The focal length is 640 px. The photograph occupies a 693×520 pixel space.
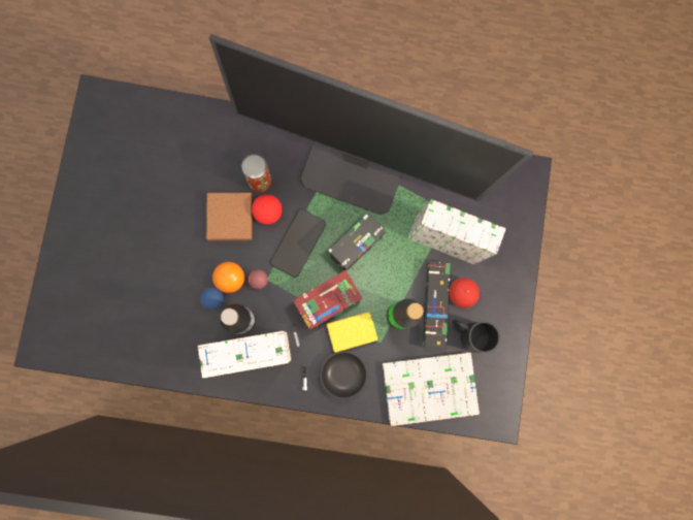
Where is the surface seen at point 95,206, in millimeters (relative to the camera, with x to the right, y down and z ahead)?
(-567, -120, 1445)

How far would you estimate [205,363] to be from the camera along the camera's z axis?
4.014 ft

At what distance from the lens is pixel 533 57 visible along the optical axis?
229.8cm

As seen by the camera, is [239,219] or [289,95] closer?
[289,95]

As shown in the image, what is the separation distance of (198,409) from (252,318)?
34.24 inches

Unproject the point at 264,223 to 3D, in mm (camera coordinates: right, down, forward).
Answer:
(-183, -82, 1427)

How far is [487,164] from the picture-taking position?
1154 mm

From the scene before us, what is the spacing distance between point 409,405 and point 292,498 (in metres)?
0.324

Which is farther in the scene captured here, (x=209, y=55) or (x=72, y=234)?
(x=209, y=55)

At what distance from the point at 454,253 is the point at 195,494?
751mm

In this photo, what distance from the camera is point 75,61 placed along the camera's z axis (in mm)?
2205

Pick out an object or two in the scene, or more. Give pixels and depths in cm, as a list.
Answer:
- mug [480, 335]: 145.0 cm
- box [243, 354]: 123.0 cm

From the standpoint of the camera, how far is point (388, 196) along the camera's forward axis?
1473 mm

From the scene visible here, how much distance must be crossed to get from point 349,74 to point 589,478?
1609 millimetres

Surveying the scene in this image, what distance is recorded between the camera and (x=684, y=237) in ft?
7.357

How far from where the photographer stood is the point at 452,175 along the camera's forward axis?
128.3 centimetres

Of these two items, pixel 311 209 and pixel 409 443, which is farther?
pixel 409 443

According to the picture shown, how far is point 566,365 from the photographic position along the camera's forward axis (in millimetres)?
2163
